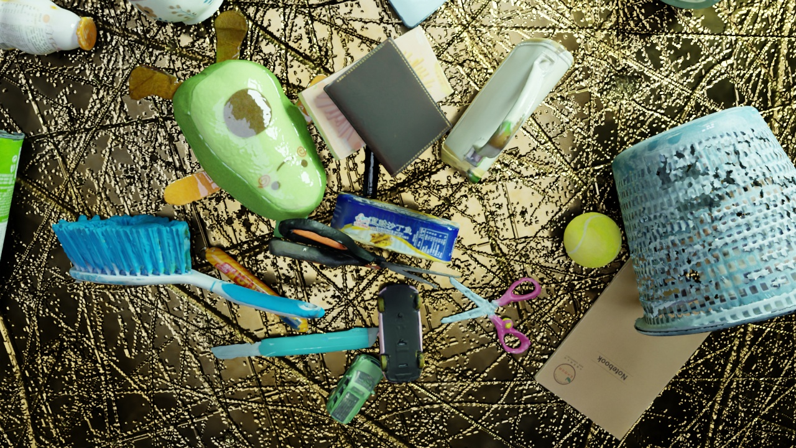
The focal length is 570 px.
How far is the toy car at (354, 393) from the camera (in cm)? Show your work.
Opposite edges: (377, 358), (334, 419)
Actual span across the line of sight ~ 9.3 cm
Span in the image = sqrt((377 - 334)**2 + (419 - 358)**2) = 75 px
Distance from the camera = focal length * actual span / span in the image = 570 * 9.3 / 75 = 70.7 cm
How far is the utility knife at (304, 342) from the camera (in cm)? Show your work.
Opposite edges: (213, 353), (377, 336)
Actual span across the line of sight ~ 20.5 cm
Span in the image = sqrt((377 - 213)**2 + (353 - 336)**2) = 165 px
Distance from the camera = focal length * actual span / span in the image = 570 * 20.5 / 165 = 70.8 cm
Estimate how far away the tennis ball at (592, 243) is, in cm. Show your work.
Opposite edges: (563, 240), (622, 240)
Actual span across the line of sight ~ 7.0 cm
Span in the image = 622 - 563 = 59 px
Distance from the camera = focal length * actual span / span in the image = 570 * 7.0 / 59 = 67.6 cm
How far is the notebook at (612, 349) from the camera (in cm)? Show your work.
Opposite edges: (631, 260), (535, 379)
Actual span across the line of sight ~ 19.5 cm
Span in the image = sqrt((631 - 535)**2 + (379 - 260)**2) = 153 px
Distance from the camera = focal length * actual span / span in the image = 570 * 19.5 / 153 = 72.6 cm
